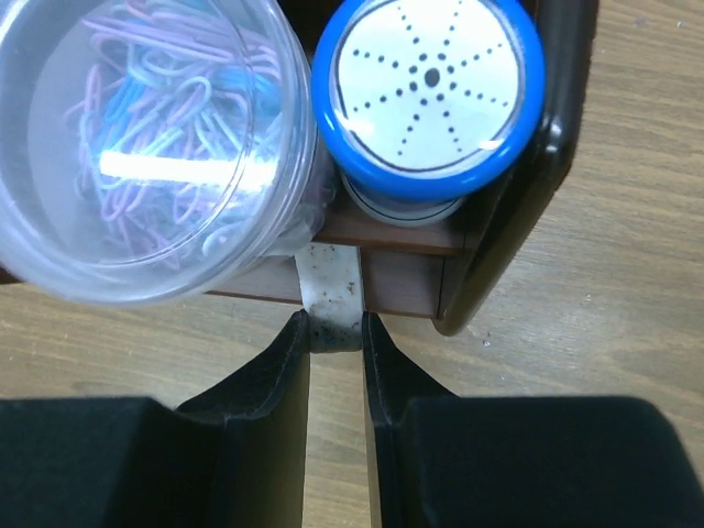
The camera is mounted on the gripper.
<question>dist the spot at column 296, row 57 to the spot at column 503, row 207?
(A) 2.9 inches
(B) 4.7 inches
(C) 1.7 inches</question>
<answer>(C)</answer>
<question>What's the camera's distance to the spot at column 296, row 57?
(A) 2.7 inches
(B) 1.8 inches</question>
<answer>(A)</answer>
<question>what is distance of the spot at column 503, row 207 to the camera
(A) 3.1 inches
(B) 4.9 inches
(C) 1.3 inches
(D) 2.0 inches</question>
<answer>(A)</answer>
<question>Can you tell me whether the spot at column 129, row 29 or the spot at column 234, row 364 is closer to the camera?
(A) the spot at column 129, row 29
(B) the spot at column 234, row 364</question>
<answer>(A)</answer>
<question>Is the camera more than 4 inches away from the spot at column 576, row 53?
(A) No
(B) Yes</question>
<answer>(A)</answer>
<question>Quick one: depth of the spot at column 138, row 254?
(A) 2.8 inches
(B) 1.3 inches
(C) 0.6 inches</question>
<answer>(A)</answer>
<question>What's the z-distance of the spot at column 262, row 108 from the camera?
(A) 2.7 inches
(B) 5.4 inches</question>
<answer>(A)</answer>
